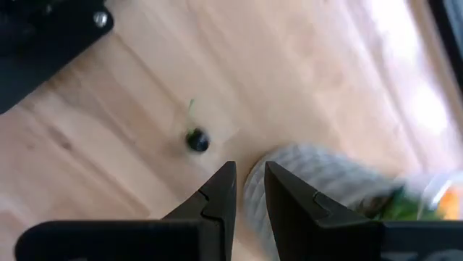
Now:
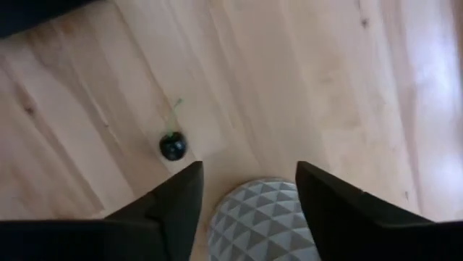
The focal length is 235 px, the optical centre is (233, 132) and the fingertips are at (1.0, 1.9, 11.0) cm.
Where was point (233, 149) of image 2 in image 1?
[245, 130]
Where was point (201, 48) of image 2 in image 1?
[198, 52]
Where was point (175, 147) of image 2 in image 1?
[199, 141]
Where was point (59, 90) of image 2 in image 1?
[87, 121]
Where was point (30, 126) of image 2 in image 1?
[70, 159]
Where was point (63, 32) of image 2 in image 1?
[78, 71]
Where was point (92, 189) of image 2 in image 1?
[138, 199]
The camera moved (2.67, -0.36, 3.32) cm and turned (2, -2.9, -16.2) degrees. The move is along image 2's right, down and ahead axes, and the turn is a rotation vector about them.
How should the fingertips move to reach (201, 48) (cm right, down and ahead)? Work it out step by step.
Match in image 1: (198, 52)
Lens distortion: small
Without the rotation = (198, 52) rotated by (-2, 2.9, 16.2) degrees = (232, 56)
Parallax in x = 232 - 201 = 31 px
Pixels from centre = 232 - 233 = -1 px
Depth = (focal length * move right - pixels from centre * move ahead) / parallax = (235 * 2.67 - (-1) * 3.32) / 31 = (627.45 - (-3.32)) / 31 = 630.77 / 31 = 20.3 cm
Right of the camera = (x - centre x) * depth / focal length = (201 - 233) * 20.3 / 235 = -2.8 cm
Down from the camera = (y - centre y) * depth / focal length = (48 - 132) * 20.3 / 235 = -7.3 cm
Offset = (right, down, depth) - fingertips = (-2.8, -7.3, 20.3) - (1.0, 1.9, 11.0) = (-3.8, -9.2, 9.3) cm
Between the fingers? no
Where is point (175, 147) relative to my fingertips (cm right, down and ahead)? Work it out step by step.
Match in image 1: (199, 141)
Lens distortion: small
Without the rotation = (199, 141) rotated by (-2, 2.9, 16.2) degrees = (209, 141)
Parallax in x = 209 - 175 = 34 px
Pixels from centre = 209 - 233 = -24 px
Depth = (focal length * move right - pixels from centre * move ahead) / parallax = (235 * 2.67 - (-24) * 3.32) / 34 = (627.45 - (-79.68)) / 34 = 707.13 / 34 = 20.8 cm
Right of the camera = (x - centre x) * depth / focal length = (175 - 233) * 20.8 / 235 = -5.1 cm
Down from the camera = (y - centre y) * depth / focal length = (147 - 132) * 20.8 / 235 = 1.3 cm
Offset = (right, down, depth) - fingertips = (-5.1, 1.3, 20.8) - (1.0, 1.9, 11.0) = (-6.1, -0.6, 9.8) cm
Between the fingers? no
